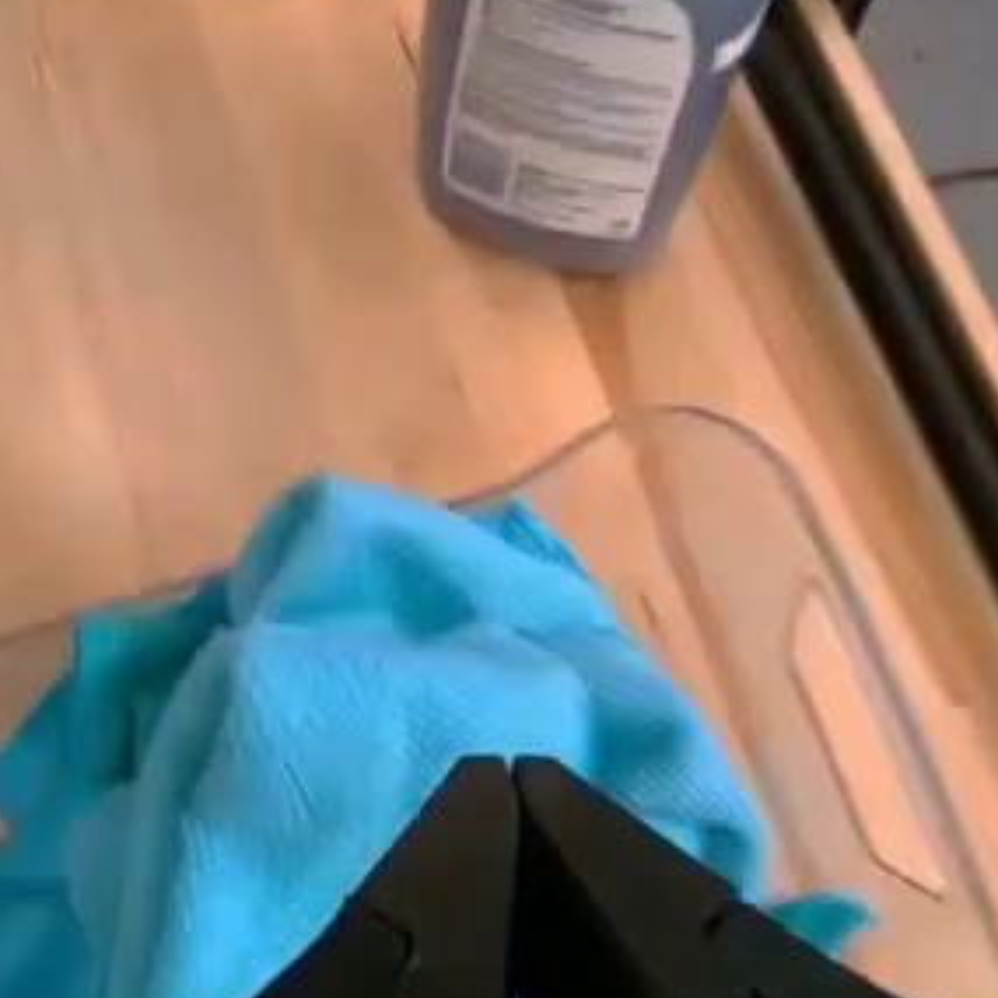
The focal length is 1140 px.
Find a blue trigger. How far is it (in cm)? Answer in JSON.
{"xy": [586, 106], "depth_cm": 31.4}
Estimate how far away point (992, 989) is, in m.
0.327
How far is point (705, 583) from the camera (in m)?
0.359
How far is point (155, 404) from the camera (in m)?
0.369
